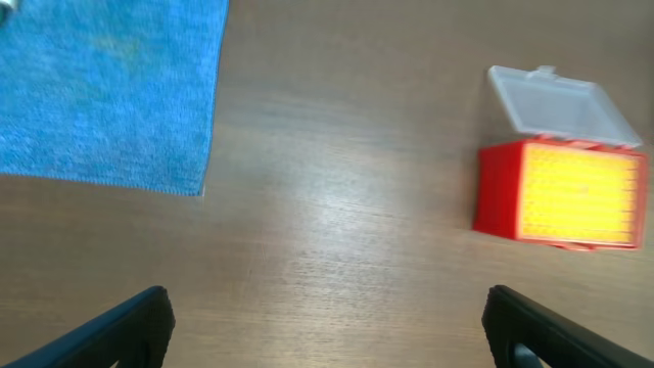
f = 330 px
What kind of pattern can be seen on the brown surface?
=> It has a streaky wood grain pattern.
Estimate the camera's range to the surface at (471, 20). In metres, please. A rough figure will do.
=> 0.33 metres
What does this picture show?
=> It shows a gripper's view of a wooden surface holding a blue cloth and an open red and yellow box with a clear lid.
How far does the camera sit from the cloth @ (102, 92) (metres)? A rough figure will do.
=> 0.27 metres
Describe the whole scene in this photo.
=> A brown wooden surface is seen from above, with a blue cloth at the upper left and an open red box with a yellow top face and a clear lid at the right. Two dark gripper fingers reach in from the bottom corners. Nothing is being held between them.
